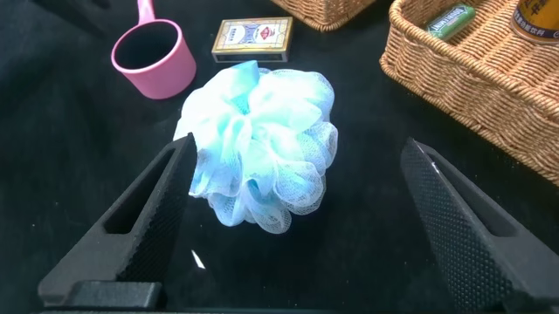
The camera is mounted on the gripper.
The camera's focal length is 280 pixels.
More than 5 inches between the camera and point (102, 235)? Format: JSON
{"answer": false}
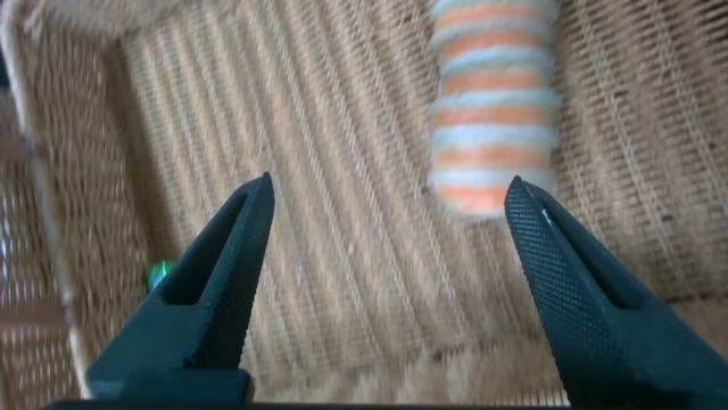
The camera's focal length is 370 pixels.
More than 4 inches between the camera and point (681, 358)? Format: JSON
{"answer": false}
